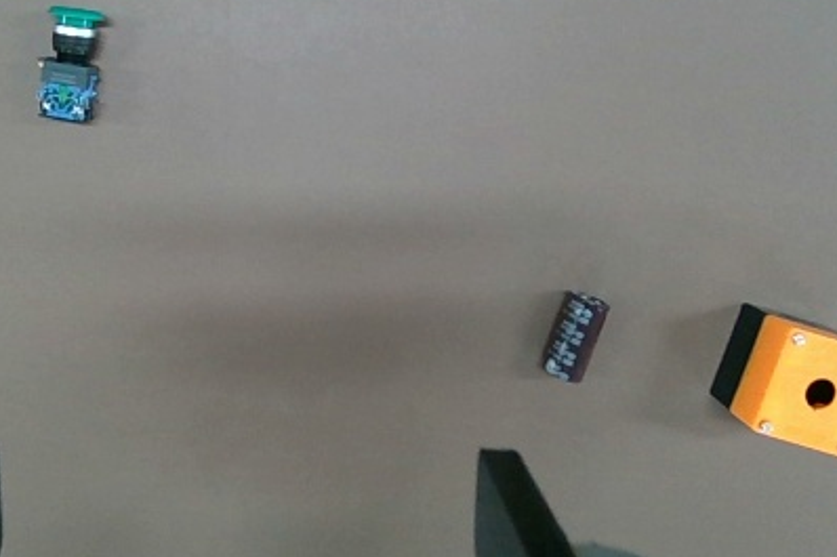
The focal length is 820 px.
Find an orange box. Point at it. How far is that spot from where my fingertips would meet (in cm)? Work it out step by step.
Where the fingertips would meet: pixel (246, 469), depth ≈ 16.4 cm
Orange box: pixel (802, 381), depth ≈ 55.1 cm
Ahead = object depth - fingertip depth = 55.1 - 16.4 = 38.7 cm
Right of the fingertips ≈ 35.4 cm
Down from the fingertips ≈ 8.2 cm
Total distance = √(ahead² + right² + down²) = √(38.7² + 35.4² + 8.2²) = 53.1 cm
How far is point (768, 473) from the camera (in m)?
0.625
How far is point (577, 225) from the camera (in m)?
0.602
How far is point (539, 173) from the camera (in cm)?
59.7
